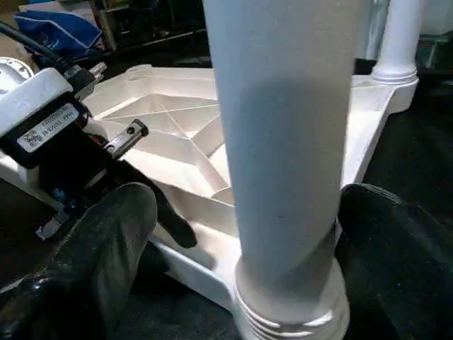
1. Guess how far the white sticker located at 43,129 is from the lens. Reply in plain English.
The camera is 18.0 centimeters from the white sticker located at 43,129.
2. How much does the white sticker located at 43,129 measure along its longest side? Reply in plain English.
I'd put the white sticker located at 43,129 at 4.2 centimeters.
